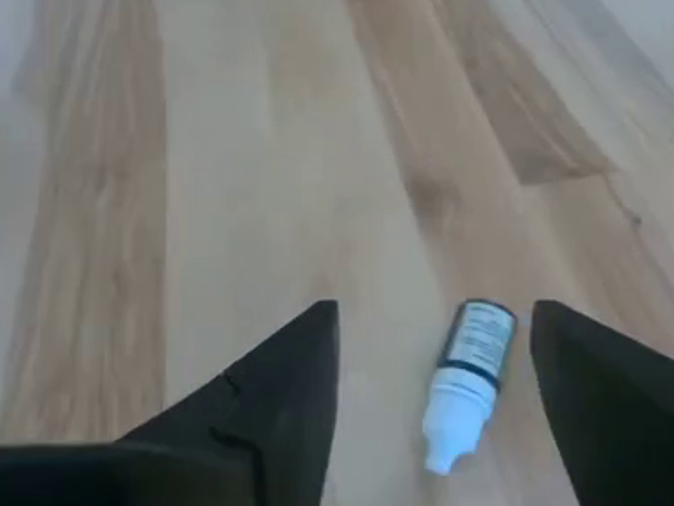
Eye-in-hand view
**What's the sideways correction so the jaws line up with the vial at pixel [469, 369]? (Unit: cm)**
right 1.3

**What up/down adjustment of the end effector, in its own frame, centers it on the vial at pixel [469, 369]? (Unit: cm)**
down 3.5

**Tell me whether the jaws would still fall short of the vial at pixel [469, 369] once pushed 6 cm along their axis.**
No

